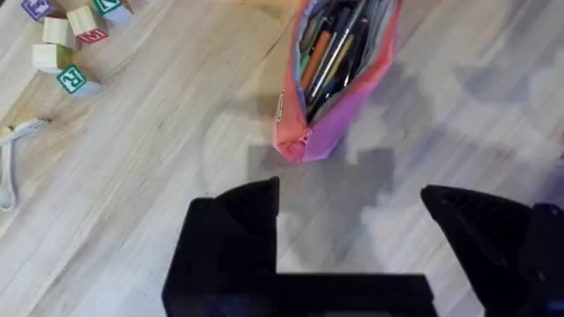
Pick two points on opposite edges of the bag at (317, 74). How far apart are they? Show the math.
Physical size: about 10.1 cm
Edge pixels: (286, 69), (375, 86)
Apparent size = sqrt((375 - 286)^2 + (86 - 69)^2) = 91 px
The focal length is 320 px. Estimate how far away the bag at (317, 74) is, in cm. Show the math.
Depth = focal length * physical size / apparent size = 320 * 10.1 / 91 = 35.5 cm
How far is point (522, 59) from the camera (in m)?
0.416
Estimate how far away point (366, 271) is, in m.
0.433
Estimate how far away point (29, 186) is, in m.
0.435
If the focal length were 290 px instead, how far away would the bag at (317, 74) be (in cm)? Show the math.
Depth = focal length * physical size / apparent size = 290 * 10.1 / 91 = 32.2 cm
